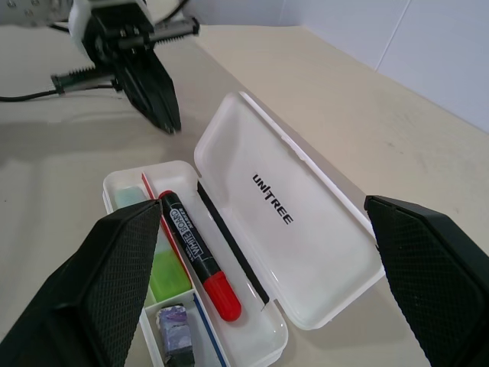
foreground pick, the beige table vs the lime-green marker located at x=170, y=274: lime-green marker
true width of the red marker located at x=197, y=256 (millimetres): 16
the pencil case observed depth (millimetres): 235
